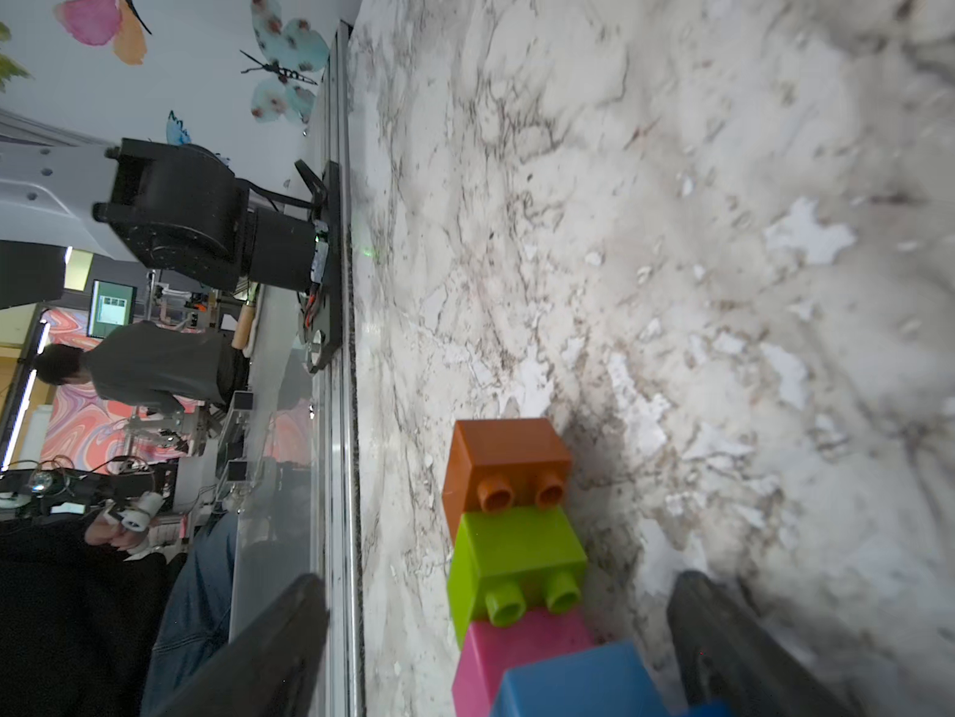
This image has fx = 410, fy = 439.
The lime green brick relative to the end effector axis, up/down, as seen from the wrist camera?
Up: 0.5 cm.
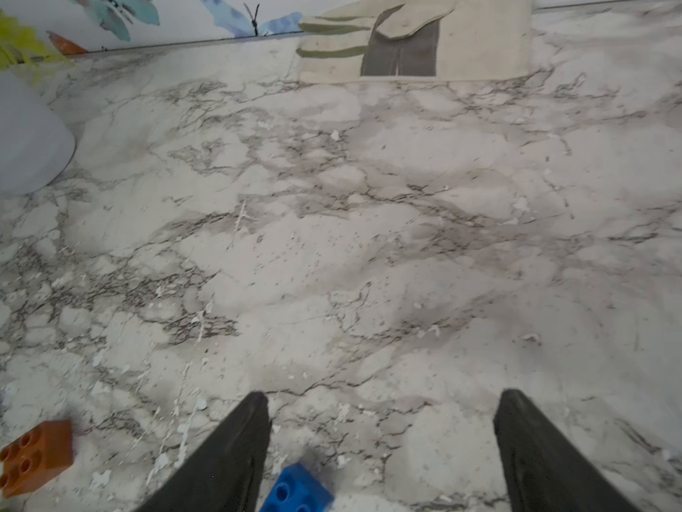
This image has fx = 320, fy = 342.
The orange lego brick relative to the end effector axis, up/down, as seen from the wrist camera?
Down: 14.3 cm.
